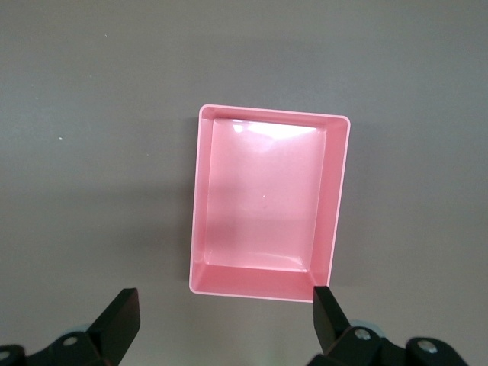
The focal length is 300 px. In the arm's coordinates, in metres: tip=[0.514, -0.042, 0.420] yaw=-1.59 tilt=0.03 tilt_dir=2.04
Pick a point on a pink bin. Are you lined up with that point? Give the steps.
Pink bin: at (268, 197)
Going straight down, the gripper lands at: (244, 186)
Error right in the picture ≈ 0.045 m
Error up in the picture ≈ -0.023 m
Picture right, in the arm's axes = (cos(yaw), sin(yaw)) = (cos(-1.59), sin(-1.59)) = (-0.019, -1.000)
Picture up, in the arm's axes = (-sin(yaw), cos(yaw)) = (1.000, -0.019)
Move = error right × picture right + error up × picture up = 0.045 × (-0.019, -1.000) + (-0.023) × (1.000, -0.019) = (-0.024, -0.045) m
Target = tip + move = (0.514, -0.042) + (-0.024, -0.045) = (0.490, -0.087) m
Distance to move = √((-0.024)² + (-0.045)²) = 0.051 m
Lined up (within 0.02 m)? 0.051 ≥ 0.02, so no
